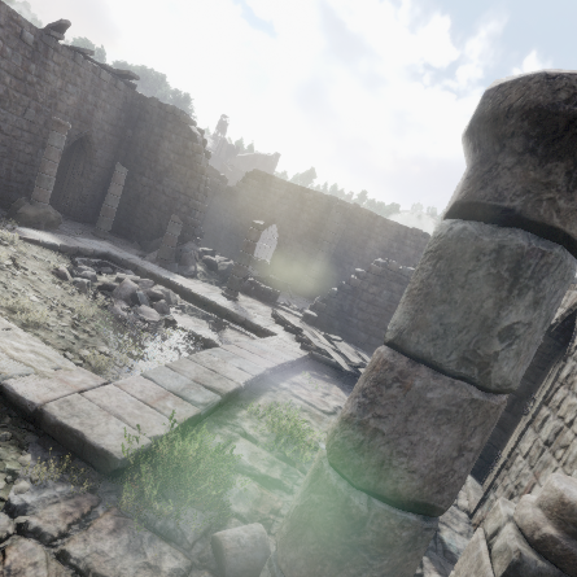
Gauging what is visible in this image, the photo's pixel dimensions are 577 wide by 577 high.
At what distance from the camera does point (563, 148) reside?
4.16 feet

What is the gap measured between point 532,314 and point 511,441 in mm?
8078

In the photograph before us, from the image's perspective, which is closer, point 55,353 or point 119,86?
point 55,353

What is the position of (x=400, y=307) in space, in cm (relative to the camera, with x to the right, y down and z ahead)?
(42, 8, 156)

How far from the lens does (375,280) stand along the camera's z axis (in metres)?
18.0

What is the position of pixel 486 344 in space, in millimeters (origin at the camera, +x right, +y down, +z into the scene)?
(644, 186, 1338)

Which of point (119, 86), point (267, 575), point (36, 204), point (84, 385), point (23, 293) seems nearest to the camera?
point (267, 575)

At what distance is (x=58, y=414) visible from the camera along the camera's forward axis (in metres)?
4.77

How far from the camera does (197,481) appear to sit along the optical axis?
4.77m

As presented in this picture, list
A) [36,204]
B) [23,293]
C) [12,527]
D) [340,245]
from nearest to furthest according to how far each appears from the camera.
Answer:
[12,527], [23,293], [36,204], [340,245]

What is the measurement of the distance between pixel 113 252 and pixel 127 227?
710 cm

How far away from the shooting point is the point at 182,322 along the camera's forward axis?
12108 millimetres

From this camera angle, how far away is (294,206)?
1149 inches

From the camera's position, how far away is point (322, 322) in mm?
18671

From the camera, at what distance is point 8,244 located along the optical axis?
10588mm

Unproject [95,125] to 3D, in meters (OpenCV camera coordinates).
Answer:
(-9.03, -7.54, 19.99)

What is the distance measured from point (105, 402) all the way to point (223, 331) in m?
7.64

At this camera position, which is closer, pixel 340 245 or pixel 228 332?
pixel 228 332

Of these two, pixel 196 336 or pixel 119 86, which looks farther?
pixel 119 86

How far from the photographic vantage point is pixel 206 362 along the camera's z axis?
7973mm

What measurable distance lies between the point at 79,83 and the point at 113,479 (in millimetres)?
19099

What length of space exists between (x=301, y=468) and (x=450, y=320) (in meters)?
5.67

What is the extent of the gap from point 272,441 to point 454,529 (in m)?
3.24
